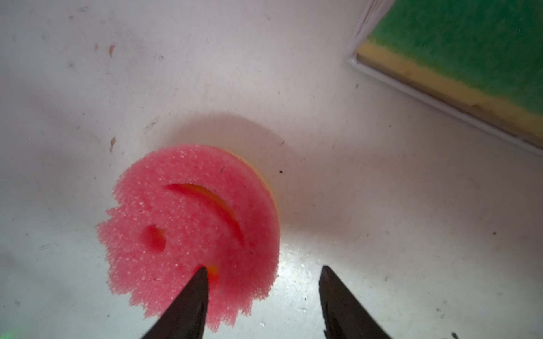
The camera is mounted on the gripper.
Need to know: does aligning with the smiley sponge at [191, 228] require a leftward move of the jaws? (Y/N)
Y
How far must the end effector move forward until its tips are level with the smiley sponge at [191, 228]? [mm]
15 millimetres
